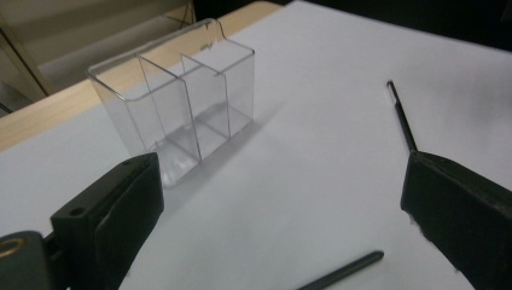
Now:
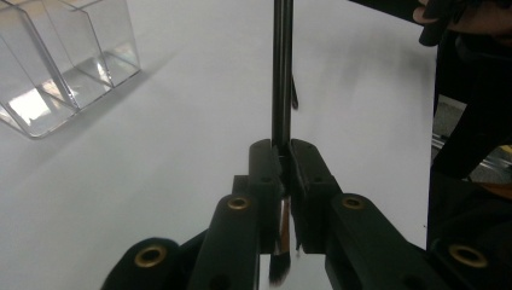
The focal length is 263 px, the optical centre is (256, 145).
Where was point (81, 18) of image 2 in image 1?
[220, 81]
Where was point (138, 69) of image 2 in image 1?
[250, 120]
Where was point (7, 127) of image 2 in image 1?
hidden
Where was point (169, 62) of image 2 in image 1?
[278, 112]
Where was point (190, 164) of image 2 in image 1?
[310, 229]
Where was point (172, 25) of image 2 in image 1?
[277, 75]
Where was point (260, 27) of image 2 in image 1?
[364, 74]
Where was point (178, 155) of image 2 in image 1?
[296, 216]
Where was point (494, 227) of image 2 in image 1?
out of view
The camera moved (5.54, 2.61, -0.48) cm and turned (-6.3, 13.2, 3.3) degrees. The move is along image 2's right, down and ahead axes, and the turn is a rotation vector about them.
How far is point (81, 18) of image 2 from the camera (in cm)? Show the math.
Same point in image 1: (220, 81)
Lens distortion: small
Corrected for the turn = (220, 81) rotated by (6.3, -13.2, -3.3) degrees = (148, 48)
Shift in x = 148 - 81 = 67 px
Pixels from centre = 148 - 256 = -108 px
Depth = (focal length * move right - pixels from centre * move ahead) / shift = (263 * 5.54 - (-108) * (-0.48)) / 67 = (1457.02 - 51.84) / 67 = 1405.18 / 67 = 21.0 cm
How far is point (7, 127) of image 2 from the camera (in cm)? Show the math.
Same point in image 1: hidden, so can't triangulate
Estimated depth ~ 22.5 cm
